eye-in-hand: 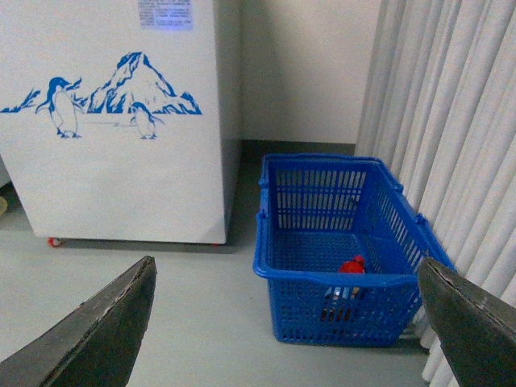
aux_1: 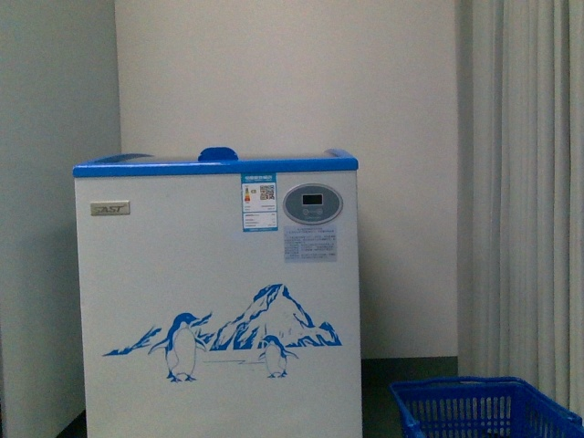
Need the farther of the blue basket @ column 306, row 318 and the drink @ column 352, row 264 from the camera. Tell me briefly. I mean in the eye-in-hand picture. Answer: The drink, I'd say.
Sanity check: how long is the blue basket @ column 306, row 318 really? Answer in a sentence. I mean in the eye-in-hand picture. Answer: It's about 474 mm long.
